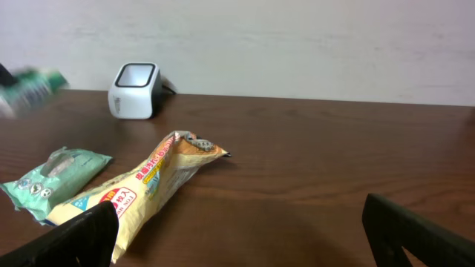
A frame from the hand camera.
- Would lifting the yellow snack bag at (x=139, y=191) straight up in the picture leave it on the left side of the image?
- yes
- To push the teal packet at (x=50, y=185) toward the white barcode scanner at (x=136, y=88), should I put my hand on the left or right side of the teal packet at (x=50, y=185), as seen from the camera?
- left
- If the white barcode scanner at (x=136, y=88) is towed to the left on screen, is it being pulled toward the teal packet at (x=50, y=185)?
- yes
